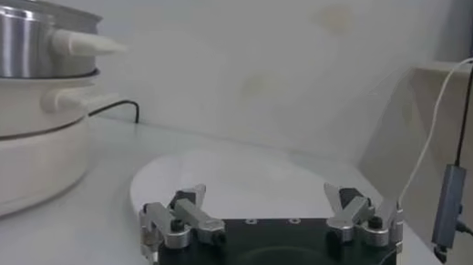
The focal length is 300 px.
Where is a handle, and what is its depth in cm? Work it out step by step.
Location: (72, 44)
Opposite edges: (51, 40), (122, 51)
Size in pixels = √((122 - 51)² + (51 - 40)²) = 72 px
True size ≈ 7.6 cm
Distance = focal length · true size / size in pixels = 300 · 7.6 / 72 = 31.7 cm
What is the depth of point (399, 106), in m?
0.716
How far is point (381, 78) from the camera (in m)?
0.702
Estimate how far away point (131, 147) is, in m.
0.565
